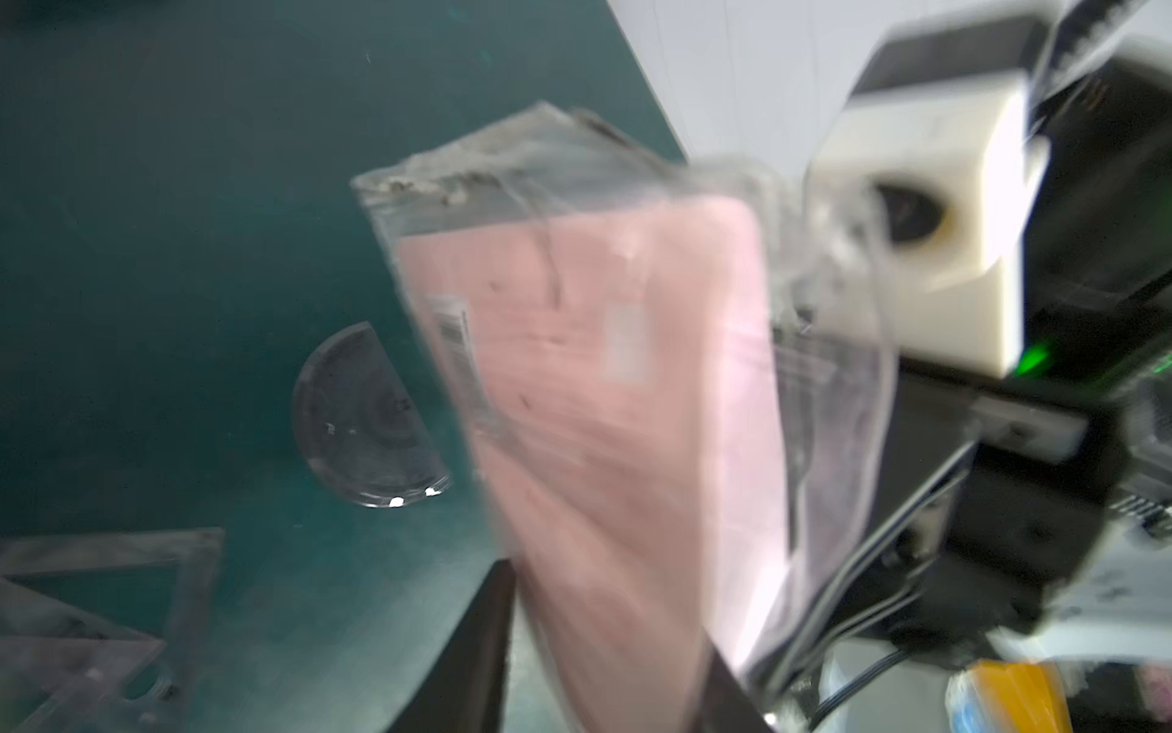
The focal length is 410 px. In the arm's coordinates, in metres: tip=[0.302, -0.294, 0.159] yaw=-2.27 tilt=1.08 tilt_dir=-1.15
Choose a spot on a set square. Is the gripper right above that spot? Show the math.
Set square: pixel (94, 608)
Spot straight below the gripper: (386, 577)
Offset right in the picture ≈ -0.096 m
Offset up in the picture ≈ -0.009 m
Picture right, in the arm's axes = (cos(yaw), sin(yaw)) = (cos(-2.27), sin(-2.27)) = (-0.644, -0.765)
Picture up, in the arm's axes = (-sin(yaw), cos(yaw)) = (0.765, -0.644)
Move = offset right × picture right + offset up × picture up = -0.096 × (-0.644, -0.765) + (-0.009) × (0.765, -0.644) = (0.055, 0.079) m
Target = tip + move = (0.302, -0.294) + (0.055, 0.079) = (0.357, -0.215) m
Distance to move = √(0.055² + 0.079²) = 0.096 m
Lined up (within 0.02 m)? 0.096 ≥ 0.02, so no
